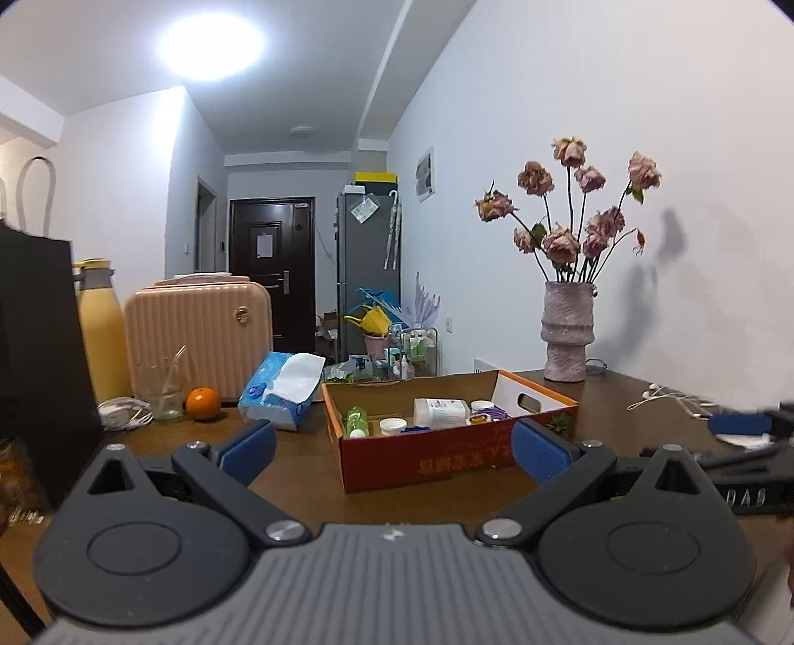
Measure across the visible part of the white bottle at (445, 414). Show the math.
Actual span ≈ 8.7 cm
Endpoints: (413, 414), (470, 414)
Span in the image = 470 − 413 = 57 px
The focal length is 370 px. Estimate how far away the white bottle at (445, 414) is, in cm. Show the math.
Distance from the camera = focal length × actual span ÷ span in the image = 370 × 8.7 ÷ 57 = 56.5 cm
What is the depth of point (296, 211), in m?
4.708
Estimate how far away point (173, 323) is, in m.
0.609
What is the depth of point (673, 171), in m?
0.635
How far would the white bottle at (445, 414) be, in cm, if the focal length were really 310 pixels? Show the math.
Distance from the camera = focal length × actual span ÷ span in the image = 310 × 8.7 ÷ 57 = 47.3 cm
